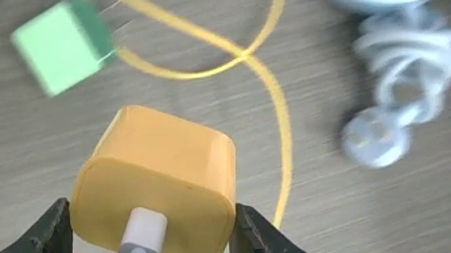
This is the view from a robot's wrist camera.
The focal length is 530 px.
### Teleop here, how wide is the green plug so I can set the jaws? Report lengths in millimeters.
47

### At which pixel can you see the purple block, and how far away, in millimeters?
purple block not visible

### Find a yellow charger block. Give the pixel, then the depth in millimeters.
<155, 190>, 133 mm

